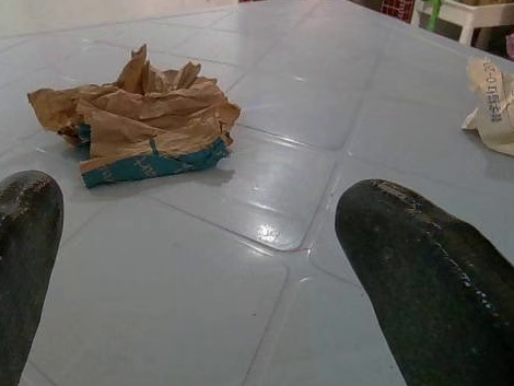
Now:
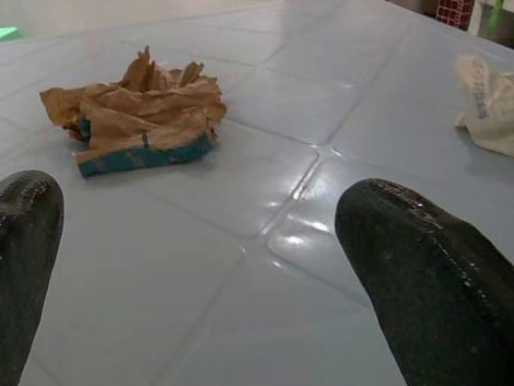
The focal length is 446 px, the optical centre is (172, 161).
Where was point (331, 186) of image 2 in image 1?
hidden
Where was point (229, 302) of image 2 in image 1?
[286, 326]
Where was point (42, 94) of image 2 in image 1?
[29, 95]
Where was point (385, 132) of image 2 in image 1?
[397, 136]
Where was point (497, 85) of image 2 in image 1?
[510, 88]
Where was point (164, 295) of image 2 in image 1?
[212, 322]
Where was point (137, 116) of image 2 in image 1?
[139, 120]
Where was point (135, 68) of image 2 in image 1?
[131, 68]
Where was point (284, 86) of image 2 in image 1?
[281, 89]
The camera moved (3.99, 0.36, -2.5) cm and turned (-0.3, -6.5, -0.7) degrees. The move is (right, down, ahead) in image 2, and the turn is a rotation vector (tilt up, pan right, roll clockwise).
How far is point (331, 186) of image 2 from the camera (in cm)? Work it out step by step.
Same point in image 1: hidden, so can't triangulate
Depth by eye ≈ 26.4 cm
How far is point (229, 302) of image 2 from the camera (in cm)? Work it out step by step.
Same point in image 1: (286, 326)
Lens distortion: small
Without the rotation = (286, 326) rotated by (0.3, 6.5, 0.7) degrees = (339, 331)
Disparity in x = 339 - 229 = 110 px
Pixels from centre = 339 - 172 = 167 px
Depth = (focal length × move right - pixels from centre × move ahead) / disparity = (446 × 3.99 - 167 × (-2.5)) / 110 = (1779.54 - (-417.5)) / 110 = 2197.04 / 110 = 20.0 cm
